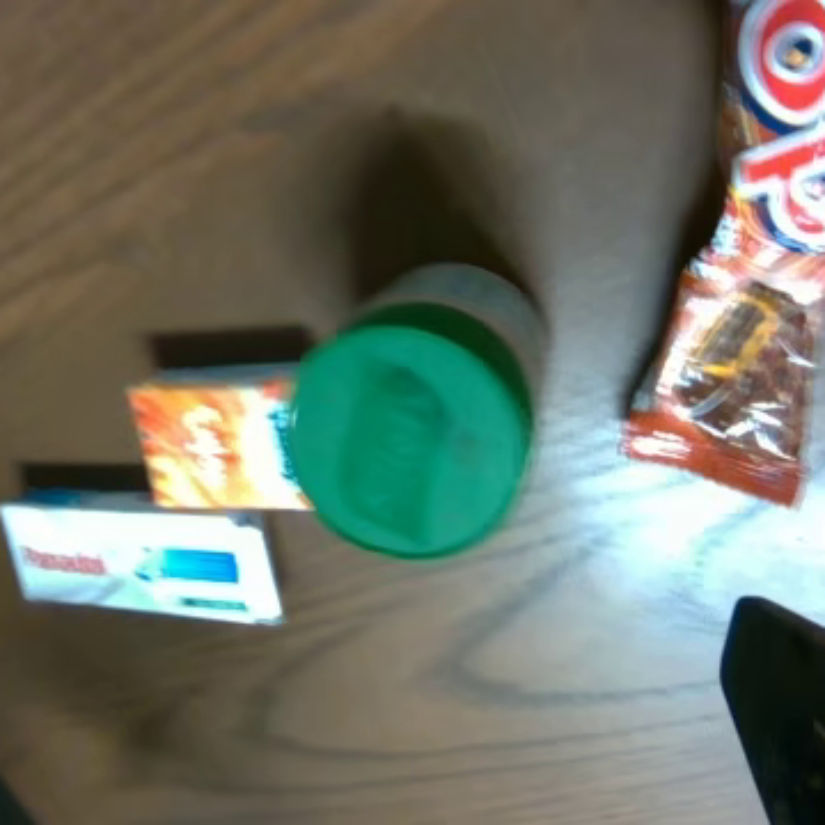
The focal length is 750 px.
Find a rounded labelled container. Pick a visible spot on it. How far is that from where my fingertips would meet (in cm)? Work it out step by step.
Where the fingertips would meet: pixel (328, 682), depth ~ 9.5 cm
Rounded labelled container: pixel (420, 386), depth ~ 18.3 cm
Forward = object depth - fingertip depth = 18.3 - 9.5 = 8.8 cm
Right of the fingertips ~ 2.2 cm
Down from the fingertips ~ -4.1 cm
Total distance = sqrt(forward**2 + right**2 + down**2) = sqrt(8.8**2 + 2.2**2 + (-4.1)**2) = 10.0 cm
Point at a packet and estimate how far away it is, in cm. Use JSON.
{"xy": [720, 404], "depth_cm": 21.9}
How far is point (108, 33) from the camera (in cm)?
26.2
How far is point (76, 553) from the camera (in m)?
0.326
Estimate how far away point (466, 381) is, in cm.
17.8
